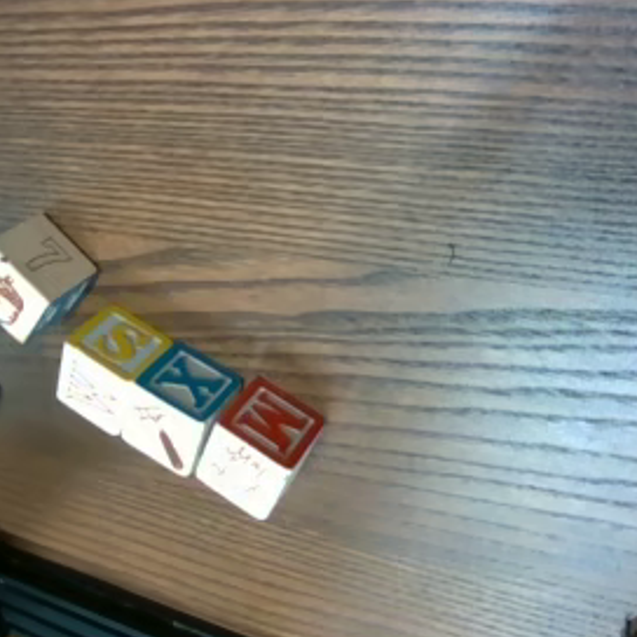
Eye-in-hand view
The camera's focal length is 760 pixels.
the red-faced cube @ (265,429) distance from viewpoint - 25.5 centimeters.
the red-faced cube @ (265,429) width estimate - 3.1 centimeters.
